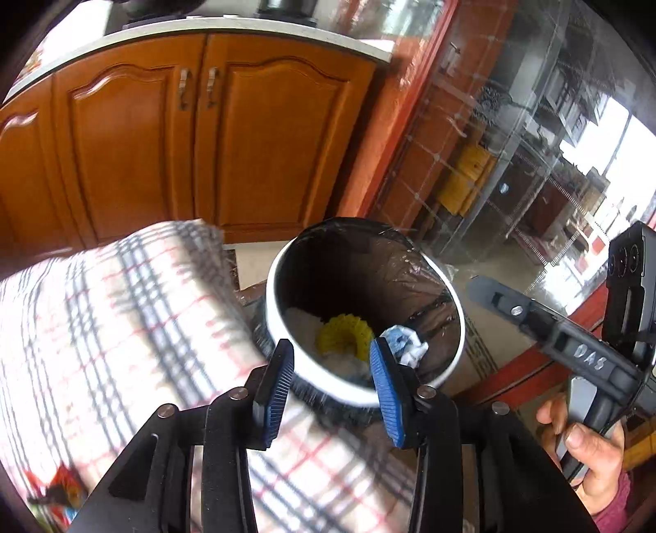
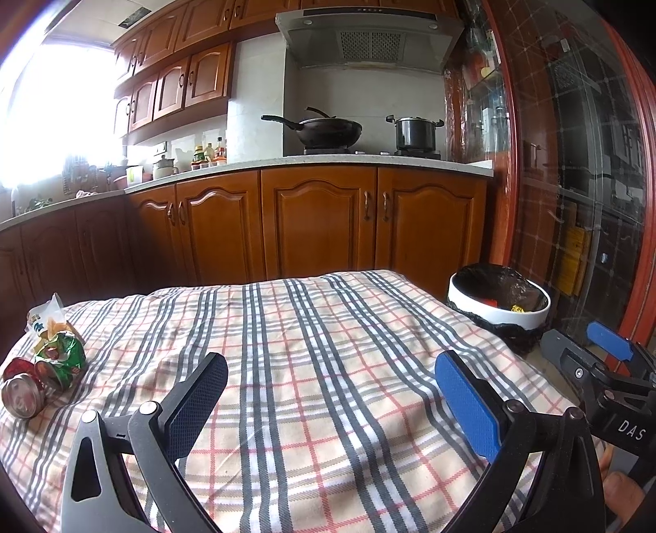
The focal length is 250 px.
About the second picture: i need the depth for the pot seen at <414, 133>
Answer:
Roughly 96.7 cm from the viewpoint.
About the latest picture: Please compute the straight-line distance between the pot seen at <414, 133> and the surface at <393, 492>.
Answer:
120.2 cm
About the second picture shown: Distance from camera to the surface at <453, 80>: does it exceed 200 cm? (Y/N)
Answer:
N.
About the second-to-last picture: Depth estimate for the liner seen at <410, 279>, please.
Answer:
31.3 cm, roughly.
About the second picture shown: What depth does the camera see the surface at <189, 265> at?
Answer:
Roughly 103.3 cm from the viewpoint.
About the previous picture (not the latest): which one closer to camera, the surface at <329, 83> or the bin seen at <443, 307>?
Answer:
The closer one is the bin seen at <443, 307>.
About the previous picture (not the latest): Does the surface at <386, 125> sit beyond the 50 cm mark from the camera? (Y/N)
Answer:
Y.
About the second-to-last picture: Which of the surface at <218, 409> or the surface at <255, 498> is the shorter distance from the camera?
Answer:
Pretty sure it's the surface at <218, 409>.
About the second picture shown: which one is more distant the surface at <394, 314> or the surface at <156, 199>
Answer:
The surface at <156, 199>, it's more distant.
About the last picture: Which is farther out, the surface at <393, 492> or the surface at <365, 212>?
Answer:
The surface at <365, 212>, I'd say.
